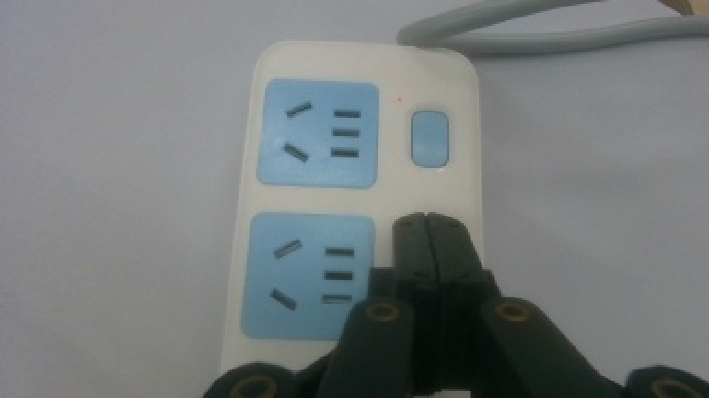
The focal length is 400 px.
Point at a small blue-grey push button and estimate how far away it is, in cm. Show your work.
Pixel: (430, 120)
Edge pixels: (411, 139), (448, 139)
Apparent span = 448 - 411 = 37 px
Real span: about 1.1 cm
Depth = focal length * real span / apparent span = 400 * 1.1 / 37 = 11.9 cm
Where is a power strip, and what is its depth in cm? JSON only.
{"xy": [361, 148], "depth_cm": 11.8}
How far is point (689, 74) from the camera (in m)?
0.164
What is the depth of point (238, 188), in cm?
14.4
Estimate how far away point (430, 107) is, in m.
0.123
